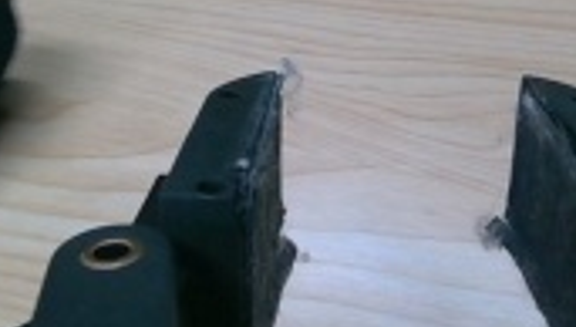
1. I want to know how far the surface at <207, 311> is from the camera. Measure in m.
Roughly 0.080 m.
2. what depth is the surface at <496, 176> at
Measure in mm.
Its depth is about 204 mm.
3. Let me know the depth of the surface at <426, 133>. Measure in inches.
8.6 in.
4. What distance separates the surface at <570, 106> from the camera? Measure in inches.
The surface at <570, 106> sits about 3.6 in away.
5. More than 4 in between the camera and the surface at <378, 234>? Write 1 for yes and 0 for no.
1
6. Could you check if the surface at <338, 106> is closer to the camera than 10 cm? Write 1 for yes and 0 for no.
0
